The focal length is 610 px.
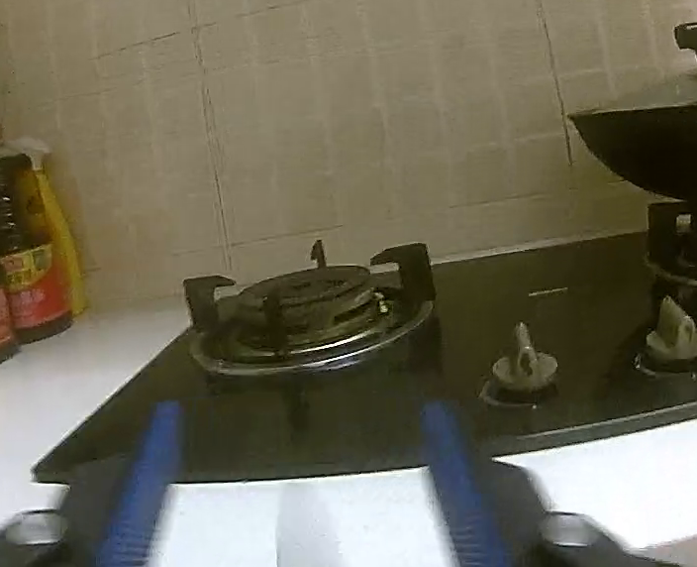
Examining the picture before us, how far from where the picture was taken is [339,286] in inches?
20.53

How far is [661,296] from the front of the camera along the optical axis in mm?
445

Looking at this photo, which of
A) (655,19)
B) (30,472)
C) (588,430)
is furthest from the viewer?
(655,19)

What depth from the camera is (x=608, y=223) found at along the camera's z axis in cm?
74.5

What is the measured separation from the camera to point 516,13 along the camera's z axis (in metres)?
0.69

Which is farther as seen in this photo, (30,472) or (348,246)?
(348,246)

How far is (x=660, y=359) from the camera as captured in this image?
1.063ft

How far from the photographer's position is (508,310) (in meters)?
0.49

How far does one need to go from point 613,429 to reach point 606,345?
0.350ft

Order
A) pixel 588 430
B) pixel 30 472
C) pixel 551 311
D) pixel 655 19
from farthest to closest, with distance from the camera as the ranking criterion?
pixel 655 19 > pixel 551 311 > pixel 30 472 > pixel 588 430

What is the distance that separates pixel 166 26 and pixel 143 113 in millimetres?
124

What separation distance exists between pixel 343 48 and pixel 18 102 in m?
0.49

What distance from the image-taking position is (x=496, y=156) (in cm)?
74.3

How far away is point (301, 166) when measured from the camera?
0.77 meters

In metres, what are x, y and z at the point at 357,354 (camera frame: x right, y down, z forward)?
(0.007, 0.053, 0.453)

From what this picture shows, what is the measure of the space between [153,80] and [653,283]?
0.66m

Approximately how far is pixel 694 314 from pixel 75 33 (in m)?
0.82

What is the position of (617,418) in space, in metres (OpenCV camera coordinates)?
(0.140, 0.070, 0.289)

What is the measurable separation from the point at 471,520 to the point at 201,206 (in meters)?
0.76

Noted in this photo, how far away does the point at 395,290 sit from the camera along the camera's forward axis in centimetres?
54.1

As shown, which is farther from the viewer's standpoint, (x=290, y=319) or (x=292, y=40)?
(x=292, y=40)

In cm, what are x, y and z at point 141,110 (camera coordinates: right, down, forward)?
(-28.1, -23.6, 77.4)

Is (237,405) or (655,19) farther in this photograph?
(655,19)
